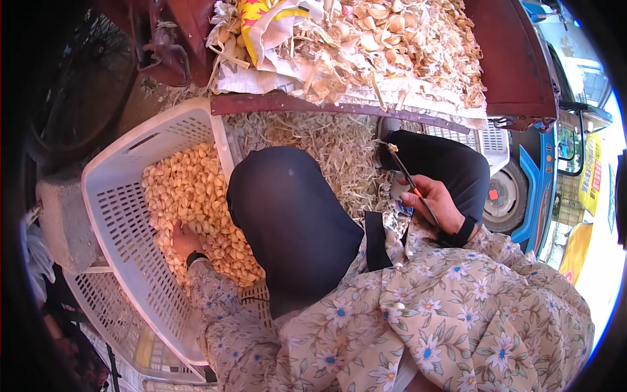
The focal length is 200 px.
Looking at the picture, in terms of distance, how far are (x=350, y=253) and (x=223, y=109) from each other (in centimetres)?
24.9

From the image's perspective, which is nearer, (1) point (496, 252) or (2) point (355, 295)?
(2) point (355, 295)

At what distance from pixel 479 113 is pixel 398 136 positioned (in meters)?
0.34

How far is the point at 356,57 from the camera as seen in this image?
0.20 metres

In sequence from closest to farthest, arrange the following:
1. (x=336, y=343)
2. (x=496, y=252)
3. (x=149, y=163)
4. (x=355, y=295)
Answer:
(x=336, y=343), (x=355, y=295), (x=496, y=252), (x=149, y=163)

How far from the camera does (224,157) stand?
10.24 inches

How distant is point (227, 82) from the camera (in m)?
0.15

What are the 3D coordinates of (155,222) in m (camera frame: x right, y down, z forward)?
(-0.477, 0.063, 0.411)

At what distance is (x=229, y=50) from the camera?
14.9 centimetres

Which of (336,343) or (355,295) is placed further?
(355,295)

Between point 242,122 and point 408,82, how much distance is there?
44.4cm

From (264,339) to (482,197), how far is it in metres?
0.48

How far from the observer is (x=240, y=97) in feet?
0.67

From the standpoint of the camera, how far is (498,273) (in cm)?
14.4

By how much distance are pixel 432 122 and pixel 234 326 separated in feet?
1.58

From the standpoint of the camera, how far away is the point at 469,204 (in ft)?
1.12

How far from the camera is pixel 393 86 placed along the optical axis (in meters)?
0.24

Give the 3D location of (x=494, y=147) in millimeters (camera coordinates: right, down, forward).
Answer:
(938, -291, 791)

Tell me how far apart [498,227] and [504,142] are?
0.51 metres

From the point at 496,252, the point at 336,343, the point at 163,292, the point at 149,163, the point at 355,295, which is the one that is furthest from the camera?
the point at 149,163

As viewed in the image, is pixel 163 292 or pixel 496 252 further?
pixel 163 292

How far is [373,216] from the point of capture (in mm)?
336

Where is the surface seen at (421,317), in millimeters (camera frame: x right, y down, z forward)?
(71, 87, 118)
